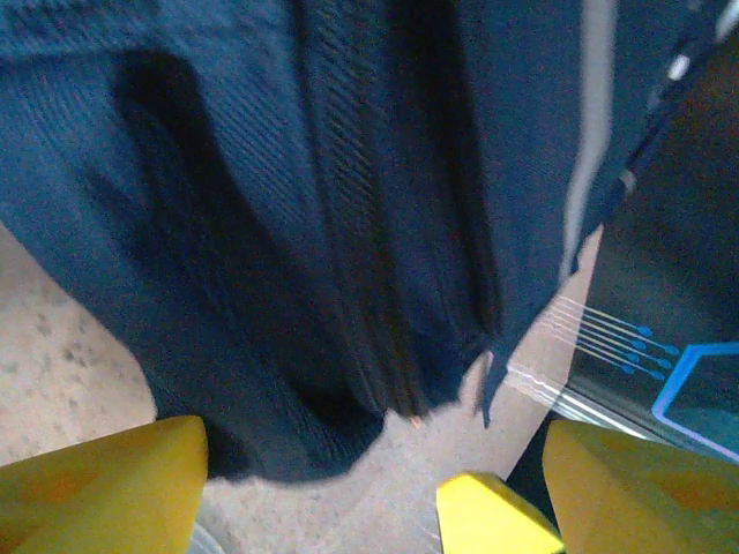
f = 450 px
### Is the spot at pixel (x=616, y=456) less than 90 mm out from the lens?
Yes.

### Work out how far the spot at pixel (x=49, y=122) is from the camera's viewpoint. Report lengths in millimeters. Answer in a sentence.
I'd estimate 73 mm.

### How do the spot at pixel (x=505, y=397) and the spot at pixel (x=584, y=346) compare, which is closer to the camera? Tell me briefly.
The spot at pixel (x=505, y=397), I think.

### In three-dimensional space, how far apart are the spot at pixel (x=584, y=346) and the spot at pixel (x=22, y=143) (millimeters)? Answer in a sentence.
That's roughly 812 mm.

